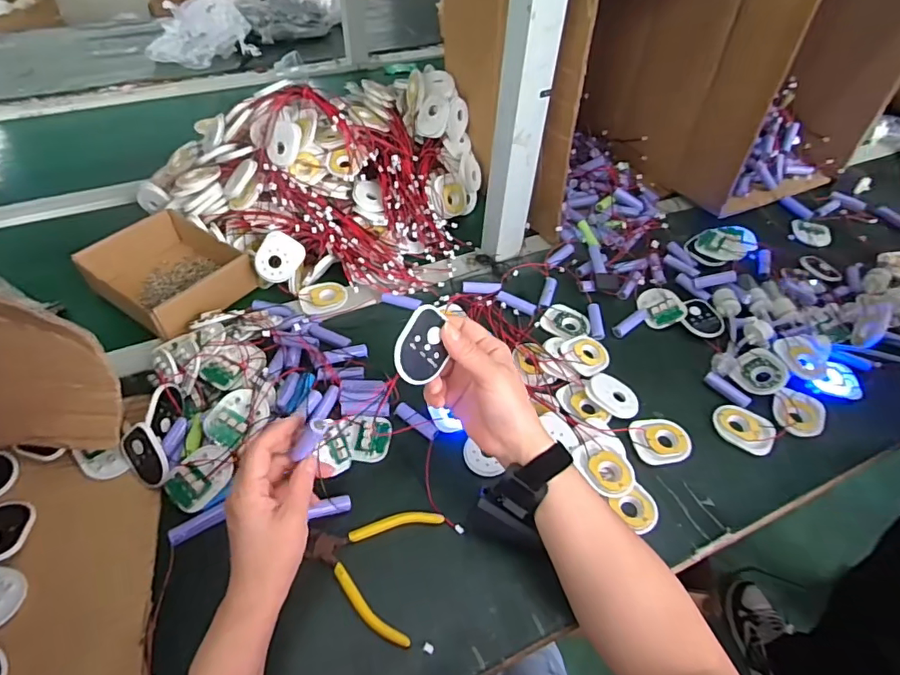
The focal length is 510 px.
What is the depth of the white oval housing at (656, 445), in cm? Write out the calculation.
Edges: (631, 442), (692, 442)
Real span ≈ 6.1 cm
Apparent span = 692 - 631 = 61 px
Distance = focal length × real span / apparent span = 510 × 6.1 / 61 = 51.0 cm
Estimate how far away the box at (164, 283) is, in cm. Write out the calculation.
Edges: (71, 256), (258, 285)
Real span ≈ 23.7 cm
Apparent span = √((258 - 71)² + (285 - 256)²) = 189 px
Distance = focal length × real span / apparent span = 510 × 23.7 / 189 = 64.0 cm
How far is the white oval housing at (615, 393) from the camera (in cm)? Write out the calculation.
Edges: (586, 380), (636, 416)
Real span ≈ 6.6 cm
Apparent span = √((636 - 586)² + (416 - 380)²) = 62 px
Distance = focal length × real span / apparent span = 510 × 6.6 / 62 = 54.3 cm
